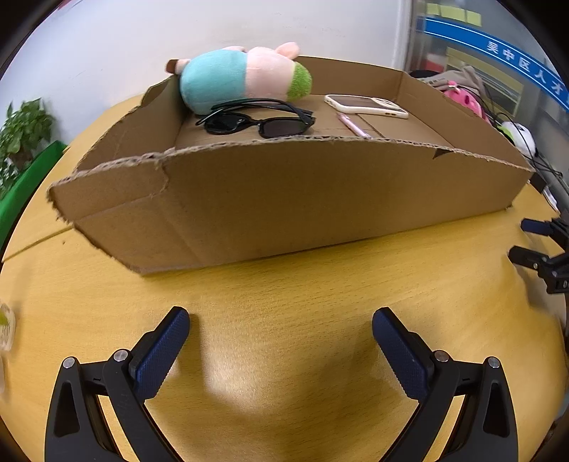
torn brown cardboard box in view - yes
range to the surface at (319, 293) - 12.1 centimeters
real distance the surface at (246, 180) to the surface at (266, 283) - 6.8 centimeters
